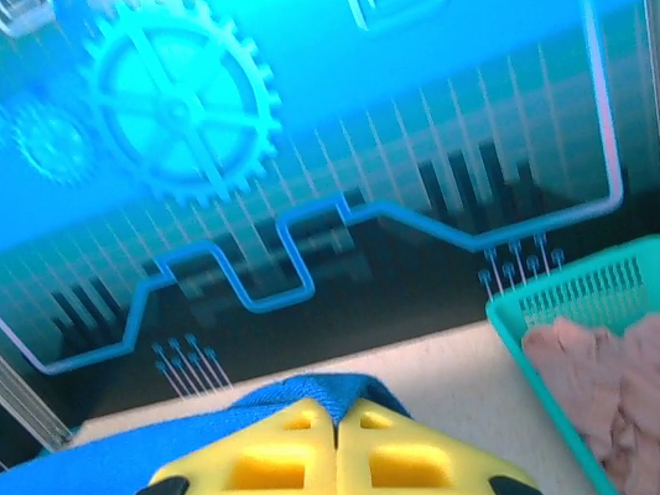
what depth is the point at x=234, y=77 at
It's roughly 64.4 centimeters from the lens.
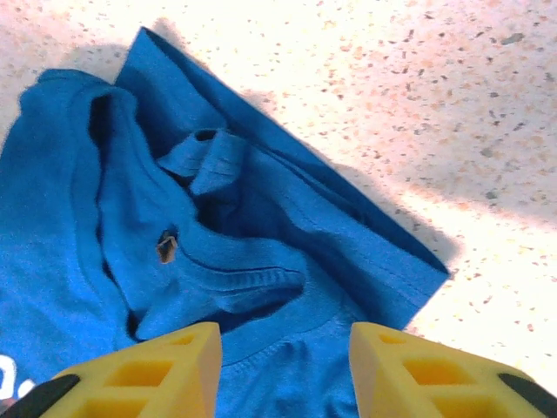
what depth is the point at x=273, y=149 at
It's roughly 16.8 centimeters from the lens.
